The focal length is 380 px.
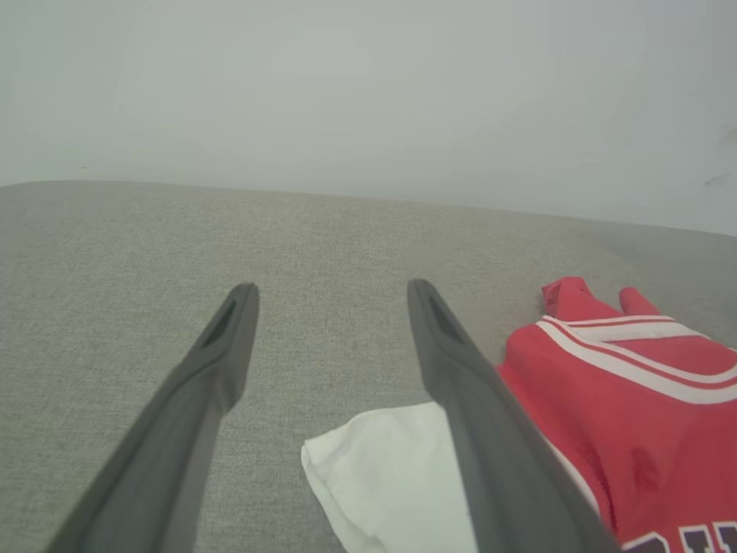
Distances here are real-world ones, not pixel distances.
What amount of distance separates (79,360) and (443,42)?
563 mm

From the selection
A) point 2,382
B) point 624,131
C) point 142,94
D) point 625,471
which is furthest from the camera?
point 624,131

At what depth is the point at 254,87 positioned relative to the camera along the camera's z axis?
1.744ft

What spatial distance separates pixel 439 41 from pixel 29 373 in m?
0.584

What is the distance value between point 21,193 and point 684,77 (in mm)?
930

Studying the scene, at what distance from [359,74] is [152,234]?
374 mm

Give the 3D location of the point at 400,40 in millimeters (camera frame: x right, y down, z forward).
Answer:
(44, -332, 513)

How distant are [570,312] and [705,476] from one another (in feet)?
0.405

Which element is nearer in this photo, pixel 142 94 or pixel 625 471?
pixel 625 471

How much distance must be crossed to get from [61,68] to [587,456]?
2.423ft

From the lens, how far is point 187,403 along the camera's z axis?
68 mm

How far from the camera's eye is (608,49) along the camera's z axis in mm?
542

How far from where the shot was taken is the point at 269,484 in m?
0.191

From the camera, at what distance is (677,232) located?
52.6cm

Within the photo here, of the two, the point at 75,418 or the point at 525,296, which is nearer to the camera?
the point at 75,418

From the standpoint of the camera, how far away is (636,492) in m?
0.175

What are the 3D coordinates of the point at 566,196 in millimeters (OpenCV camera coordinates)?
(358, -147, 687)

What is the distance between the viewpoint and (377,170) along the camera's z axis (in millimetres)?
626

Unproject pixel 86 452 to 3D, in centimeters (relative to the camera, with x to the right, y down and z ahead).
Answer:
(-14.8, 9.3, 18.7)

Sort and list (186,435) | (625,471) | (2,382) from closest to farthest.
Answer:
1. (186,435)
2. (625,471)
3. (2,382)

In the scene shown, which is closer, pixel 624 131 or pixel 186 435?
pixel 186 435

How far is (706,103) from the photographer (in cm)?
60.2

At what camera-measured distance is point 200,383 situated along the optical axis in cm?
7.2
